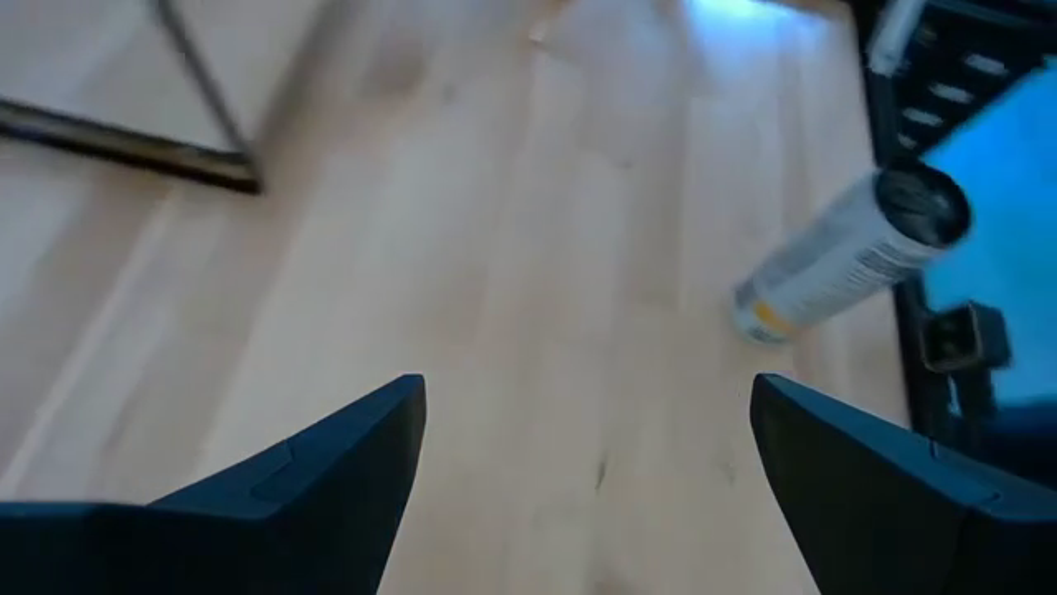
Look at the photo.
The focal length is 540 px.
1. For a 0.02 meters opening, is the can at x=894, y=222 narrow enough? Format: JSON
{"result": false}
2. Need the can at x=894, y=222's length. [metres] Format: JSON
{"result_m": 0.154}
3. How much distance separates the camera from the can at x=894, y=222 in metres? Format: JSON
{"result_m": 0.260}
